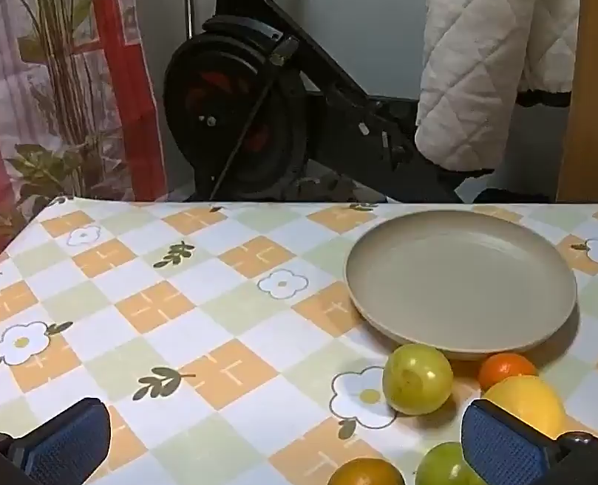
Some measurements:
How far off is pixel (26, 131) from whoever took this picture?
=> Pixel (26, 131) sits about 94.4 centimetres away.
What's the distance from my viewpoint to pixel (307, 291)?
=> About 47.6 centimetres.
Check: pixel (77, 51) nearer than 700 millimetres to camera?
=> Nope
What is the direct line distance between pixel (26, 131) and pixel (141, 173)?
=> Best guess: 31.9 centimetres.
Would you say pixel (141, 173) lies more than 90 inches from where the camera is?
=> Nope
